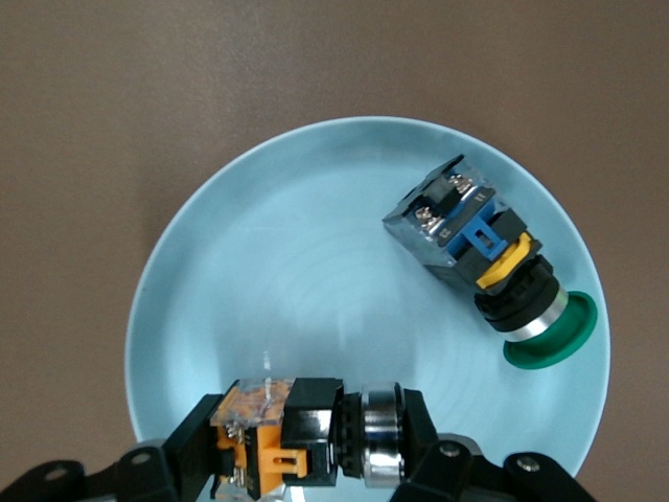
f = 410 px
Question: I'm checking: the spot at (x=481, y=38) further than 0.3m from the camera? Yes or no?
Answer: No

Question: Of the spot at (x=136, y=350) and the spot at (x=435, y=333), which sits deeper in the scene?
Answer: spot at (x=435, y=333)

Question: distance from camera to the spot at (x=47, y=215) (m)? Digits only.
Answer: 0.160

Question: please estimate depth for the spot at (x=618, y=428)
Answer in m. Digits only.
Answer: 0.179

Question: Give me the depth of the spot at (x=199, y=247). Answer in m. Digits only.
Answer: 0.157

